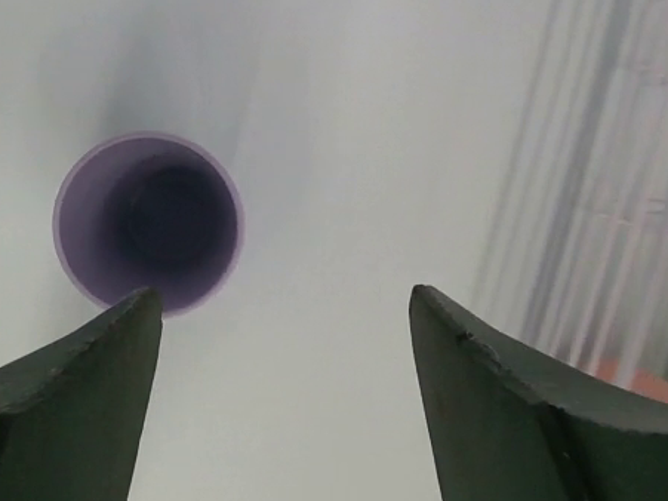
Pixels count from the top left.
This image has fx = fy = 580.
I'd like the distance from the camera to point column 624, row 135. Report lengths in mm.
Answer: 440 millimetres.
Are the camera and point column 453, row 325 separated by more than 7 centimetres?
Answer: Yes.
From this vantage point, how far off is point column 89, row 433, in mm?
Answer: 96 millimetres.
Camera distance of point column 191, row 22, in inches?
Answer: 14.5 inches.
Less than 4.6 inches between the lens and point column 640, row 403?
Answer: Yes.
